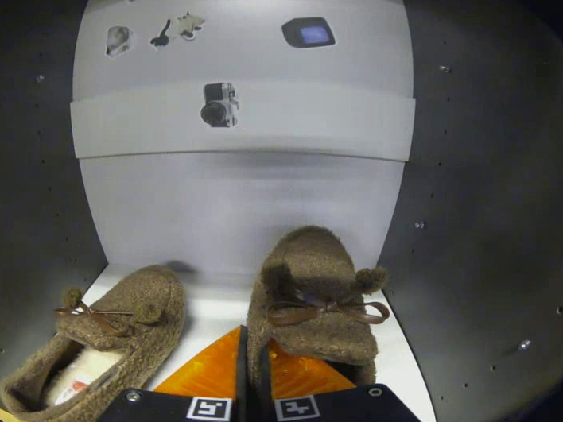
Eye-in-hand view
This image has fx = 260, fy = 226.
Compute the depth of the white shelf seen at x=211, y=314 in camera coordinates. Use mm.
roughly 220 millimeters
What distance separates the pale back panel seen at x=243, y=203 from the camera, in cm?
roughly 23.8 centimeters
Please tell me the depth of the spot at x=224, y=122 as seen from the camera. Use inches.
roughly 8.1 inches
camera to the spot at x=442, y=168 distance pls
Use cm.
roughly 17.5 centimeters
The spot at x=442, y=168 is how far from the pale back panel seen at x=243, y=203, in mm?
roughly 176 millimeters
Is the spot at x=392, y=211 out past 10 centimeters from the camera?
yep
